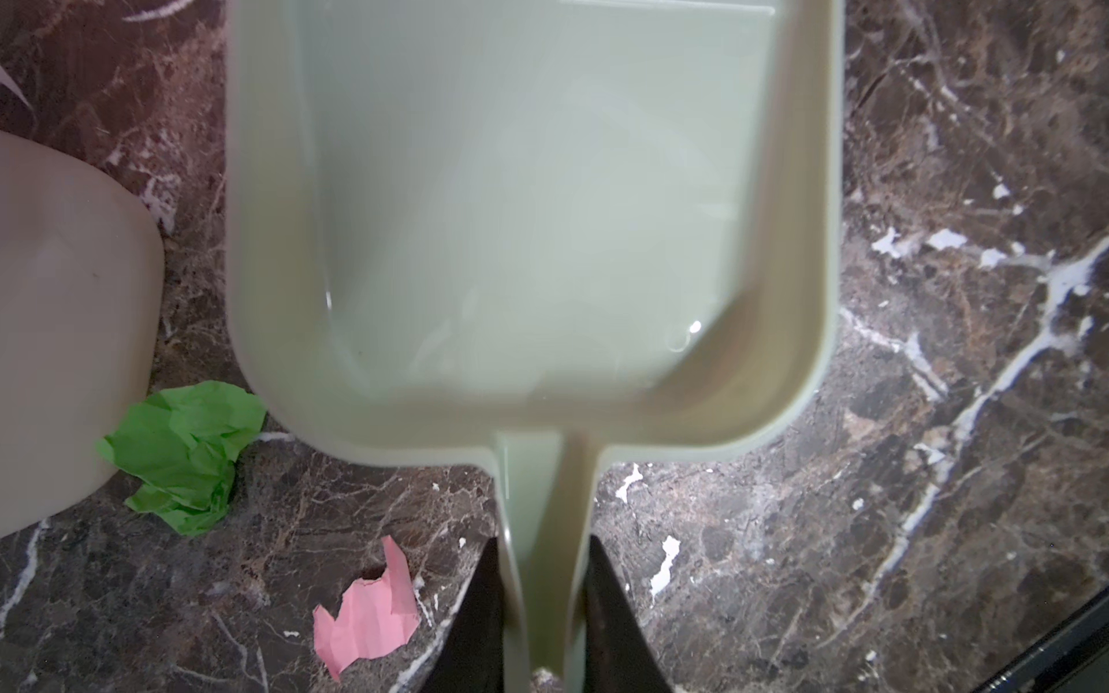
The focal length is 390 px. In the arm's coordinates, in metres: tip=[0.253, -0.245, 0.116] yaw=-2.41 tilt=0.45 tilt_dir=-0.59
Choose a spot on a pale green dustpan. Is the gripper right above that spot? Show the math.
Pale green dustpan: pixel (527, 209)
Going straight down, the gripper lands at: (540, 560)
Offset right in the picture ≈ -0.004 m
Offset up in the picture ≈ 0.080 m
Picture right, in the arm's axes = (cos(yaw), sin(yaw)) = (cos(-2.41), sin(-2.41)) = (-0.744, -0.668)
Picture up, in the arm's axes = (-sin(yaw), cos(yaw)) = (0.668, -0.744)
Move = offset right * picture right + offset up * picture up = -0.004 * (-0.744, -0.668) + 0.080 * (0.668, -0.744) = (0.056, -0.057) m
New position = tip + move = (0.253, -0.245) + (0.056, -0.057) = (0.309, -0.302) m
Distance to move = sqrt(0.056^2 + (-0.057)^2) = 0.080 m
Lined up (within 0.02 m)? 0.080 >= 0.02, so no
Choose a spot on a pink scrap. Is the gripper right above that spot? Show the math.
Pink scrap: pixel (365, 618)
Going straight down, the gripper lands at: (540, 560)
Offset right in the picture ≈ -0.107 m
Offset up in the picture ≈ -0.097 m
Picture right, in the arm's axes = (cos(yaw), sin(yaw)) = (cos(-2.41), sin(-2.41)) = (-0.744, -0.668)
Picture up, in the arm's axes = (-sin(yaw), cos(yaw)) = (0.668, -0.744)
Move = offset right * picture right + offset up * picture up = -0.107 * (-0.744, -0.668) + (-0.097) * (0.668, -0.744) = (0.015, 0.144) m
New position = tip + move = (0.253, -0.245) + (0.015, 0.144) = (0.268, -0.101) m
Distance to move = sqrt(0.015^2 + 0.144^2) = 0.145 m
Lined up (within 0.02 m)? 0.145 >= 0.02, so no
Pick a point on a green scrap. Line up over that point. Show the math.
Green scrap: pixel (179, 449)
Going straight down, the gripper lands at: (540, 560)
Offset right in the picture ≈ -0.201 m
Offset up in the picture ≈ -0.008 m (measured in the arm's xy plane; from this camera angle, the point appears above the landing spot)
Picture right, in the arm's axes = (cos(yaw), sin(yaw)) = (cos(-2.41), sin(-2.41)) = (-0.744, -0.668)
Picture up, in the arm's axes = (-sin(yaw), cos(yaw)) = (0.668, -0.744)
Move = offset right * picture right + offset up * picture up = -0.201 * (-0.744, -0.668) + (-0.008) * (0.668, -0.744) = (0.144, 0.140) m
New position = tip + move = (0.253, -0.245) + (0.144, 0.140) = (0.397, -0.105) m
Distance to move = sqrt(0.144^2 + 0.140^2) = 0.201 m
Lined up to begin with (within 0.02 m)? 0.201 >= 0.02, so no
